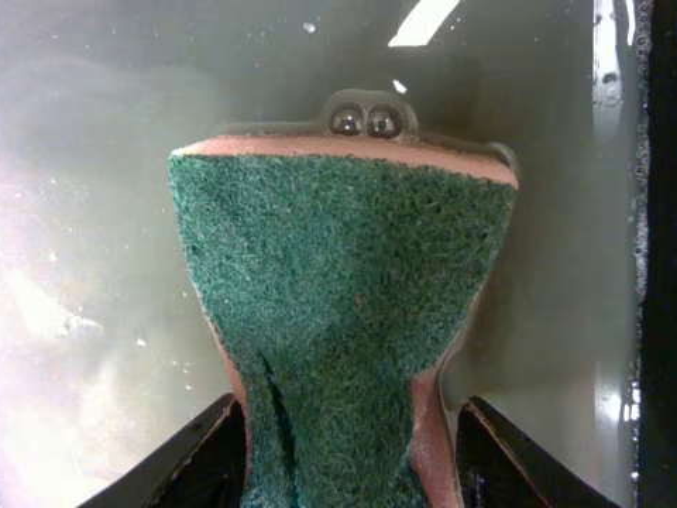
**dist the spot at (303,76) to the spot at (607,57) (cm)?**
About 5.5 centimetres apart.

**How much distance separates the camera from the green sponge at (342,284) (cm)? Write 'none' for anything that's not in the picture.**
About 6.9 centimetres.

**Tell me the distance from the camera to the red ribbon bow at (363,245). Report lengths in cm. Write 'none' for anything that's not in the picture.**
none

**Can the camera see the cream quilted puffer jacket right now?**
No

